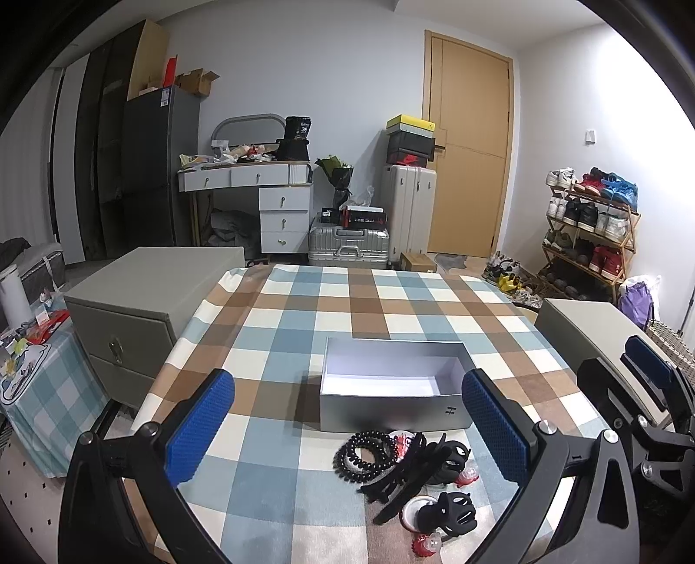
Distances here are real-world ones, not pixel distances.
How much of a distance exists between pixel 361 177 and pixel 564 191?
153.5 centimetres

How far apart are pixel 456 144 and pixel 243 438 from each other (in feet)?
7.979

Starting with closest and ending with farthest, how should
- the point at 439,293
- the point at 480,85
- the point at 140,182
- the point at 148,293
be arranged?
1. the point at 148,293
2. the point at 439,293
3. the point at 140,182
4. the point at 480,85

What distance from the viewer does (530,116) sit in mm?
1558

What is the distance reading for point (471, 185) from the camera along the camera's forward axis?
2.063 m

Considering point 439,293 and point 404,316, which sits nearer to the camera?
point 404,316

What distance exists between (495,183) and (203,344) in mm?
2561

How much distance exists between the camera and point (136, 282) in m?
0.459

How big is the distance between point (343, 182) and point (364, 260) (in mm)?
685

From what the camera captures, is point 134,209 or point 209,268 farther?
point 134,209

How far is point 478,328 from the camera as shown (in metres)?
0.479

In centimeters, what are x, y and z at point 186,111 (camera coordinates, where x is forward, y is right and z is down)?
(139.7, -123.9, -142.4)

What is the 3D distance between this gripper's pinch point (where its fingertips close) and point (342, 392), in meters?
0.212

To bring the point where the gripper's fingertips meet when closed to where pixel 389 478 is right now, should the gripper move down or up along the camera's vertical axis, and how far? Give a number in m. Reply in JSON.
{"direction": "down", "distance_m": 0.138}

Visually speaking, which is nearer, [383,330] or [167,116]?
[383,330]

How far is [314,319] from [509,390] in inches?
13.78

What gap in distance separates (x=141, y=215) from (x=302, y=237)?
4.274 ft

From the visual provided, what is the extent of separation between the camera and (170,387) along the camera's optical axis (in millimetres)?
290

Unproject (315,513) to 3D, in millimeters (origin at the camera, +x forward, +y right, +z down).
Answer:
(182, -30, 196)

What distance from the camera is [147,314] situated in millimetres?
372

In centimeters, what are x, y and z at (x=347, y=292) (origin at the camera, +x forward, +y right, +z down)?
(58.1, -0.2, -1.0)

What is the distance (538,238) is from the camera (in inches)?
69.60

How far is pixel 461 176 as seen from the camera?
6.650 feet

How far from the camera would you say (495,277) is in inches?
68.48

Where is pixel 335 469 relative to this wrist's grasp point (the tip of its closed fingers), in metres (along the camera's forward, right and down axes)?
(0.098, -0.012, 0.138)

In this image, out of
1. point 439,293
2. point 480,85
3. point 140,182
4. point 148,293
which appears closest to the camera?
point 148,293

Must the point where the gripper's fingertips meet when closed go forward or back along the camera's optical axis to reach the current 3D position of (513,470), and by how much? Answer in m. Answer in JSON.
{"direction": "back", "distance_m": 0.073}
